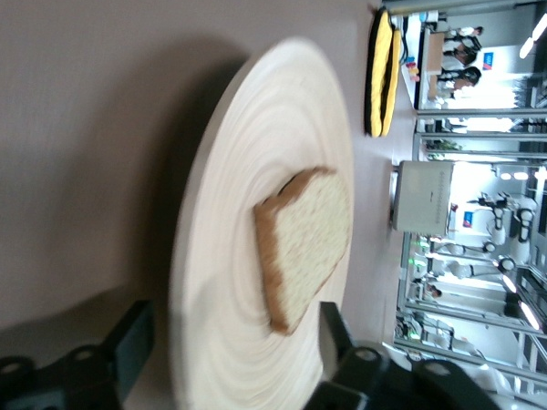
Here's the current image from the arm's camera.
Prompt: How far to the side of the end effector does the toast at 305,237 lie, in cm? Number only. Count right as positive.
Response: 5.1

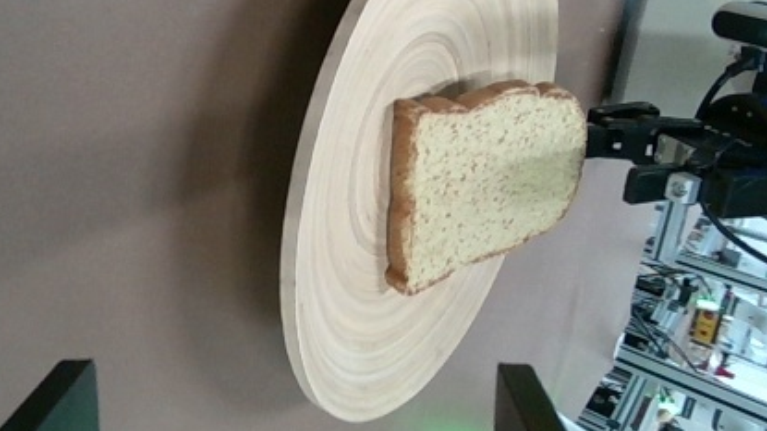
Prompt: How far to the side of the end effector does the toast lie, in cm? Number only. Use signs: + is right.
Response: 9.7

